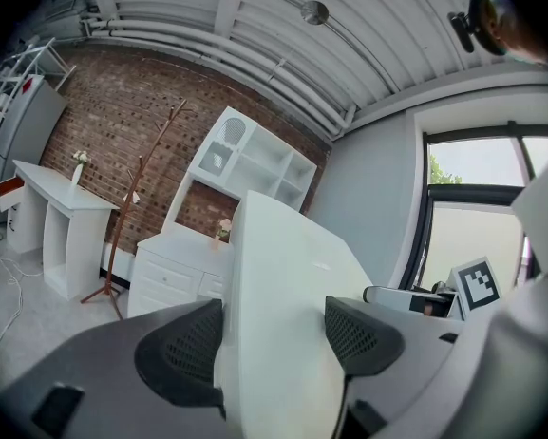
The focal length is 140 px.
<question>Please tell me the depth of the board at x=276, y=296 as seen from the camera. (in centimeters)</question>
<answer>9.2 cm.</answer>
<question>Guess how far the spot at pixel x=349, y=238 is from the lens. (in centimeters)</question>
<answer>111.5 cm.</answer>
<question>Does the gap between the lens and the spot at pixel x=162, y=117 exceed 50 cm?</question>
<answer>Yes.</answer>
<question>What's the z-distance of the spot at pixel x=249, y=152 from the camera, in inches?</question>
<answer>52.7 in.</answer>
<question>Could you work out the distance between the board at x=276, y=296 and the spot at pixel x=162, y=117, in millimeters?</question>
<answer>1819 mm.</answer>
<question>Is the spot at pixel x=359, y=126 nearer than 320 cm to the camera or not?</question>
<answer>Yes.</answer>
